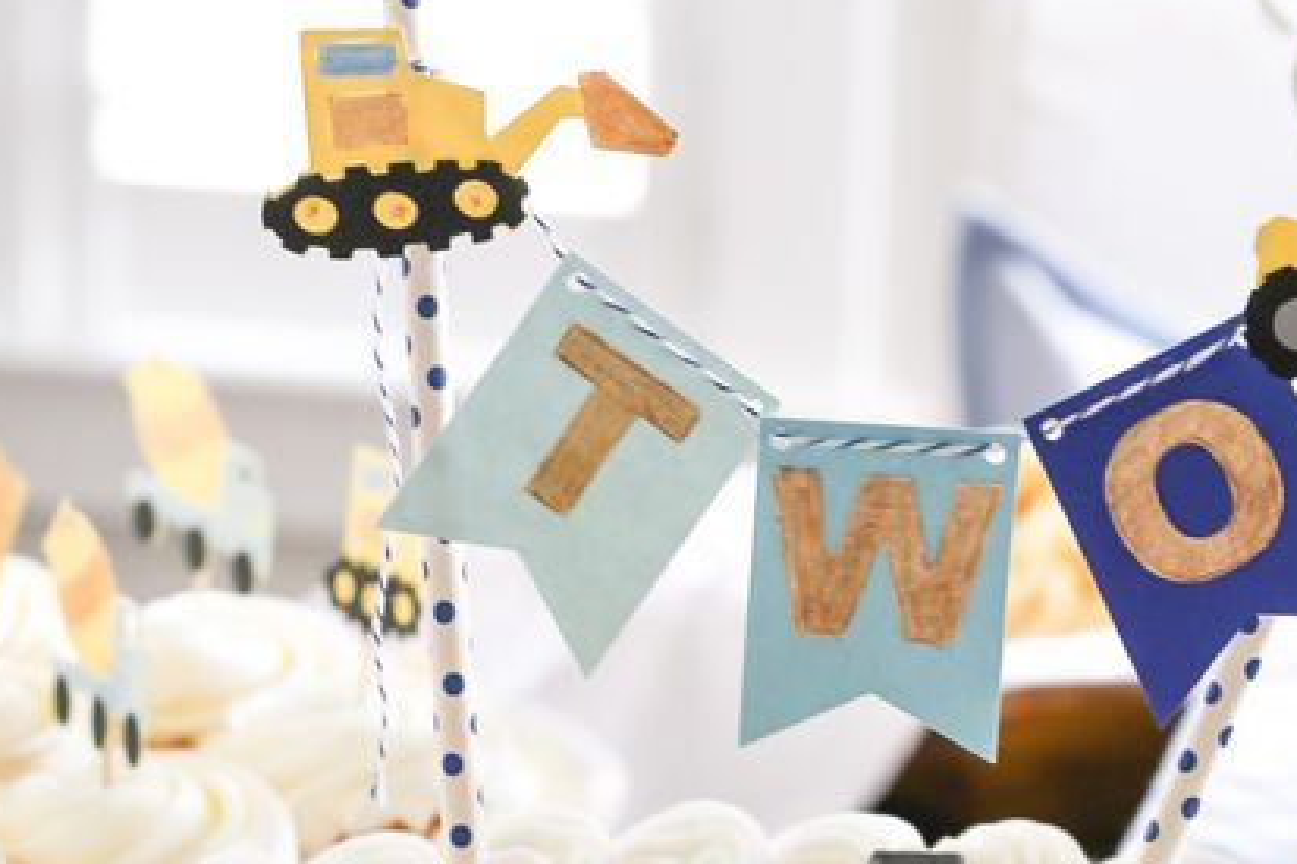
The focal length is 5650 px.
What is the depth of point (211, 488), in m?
1.118
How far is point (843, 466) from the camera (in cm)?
77.2
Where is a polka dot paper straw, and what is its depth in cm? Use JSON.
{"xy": [438, 554], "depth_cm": 79.7}
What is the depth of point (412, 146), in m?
0.770
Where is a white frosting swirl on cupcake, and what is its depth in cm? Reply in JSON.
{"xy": [142, 840], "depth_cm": 102.9}
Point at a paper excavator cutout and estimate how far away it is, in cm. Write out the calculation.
Location: (428, 149)
Edge pixels: (265, 196), (670, 124)
Apparent size = sqrt((670 - 265)^2 + (196 - 124)^2) = 411 px
True size: about 5.6 cm
Distance from the camera = focal length * true size / apparent size = 5650 * 5.6 / 411 = 77.0 cm
